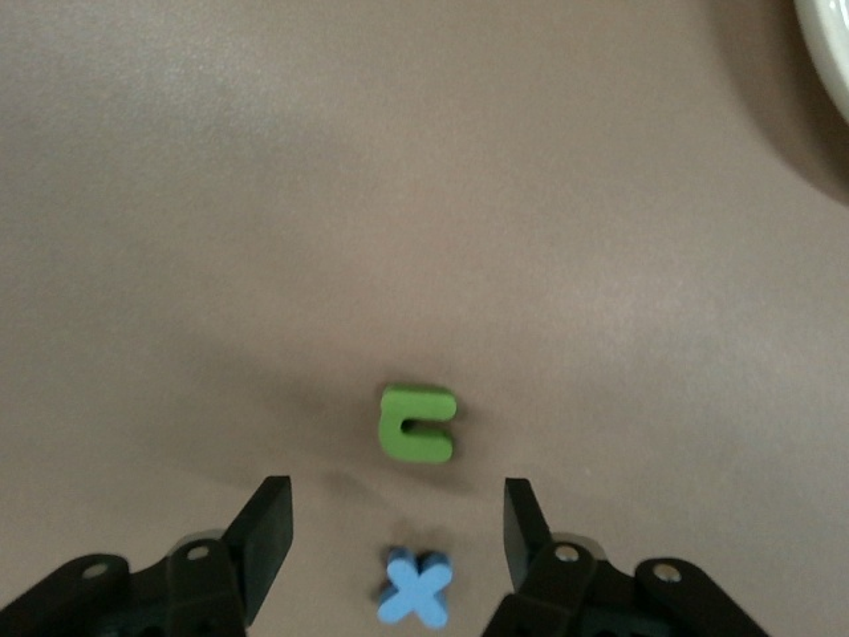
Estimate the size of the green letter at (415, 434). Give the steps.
Actual span: about 2.5 cm
Opposite edges: (413, 463), (420, 385)
Span in pixels = sqrt((420 - 413)^2 + (463 - 385)^2) = 78 px
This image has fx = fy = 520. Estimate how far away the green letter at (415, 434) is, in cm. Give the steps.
Depth = focal length * actual span / span in pixels = 520 * 2.5 / 78 = 16.7 cm
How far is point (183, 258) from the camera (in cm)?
16.1
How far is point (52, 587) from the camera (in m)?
0.099
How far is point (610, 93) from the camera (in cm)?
15.6
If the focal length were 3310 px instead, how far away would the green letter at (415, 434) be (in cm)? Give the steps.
Depth = focal length * actual span / span in pixels = 3310 * 2.5 / 78 = 106.1 cm
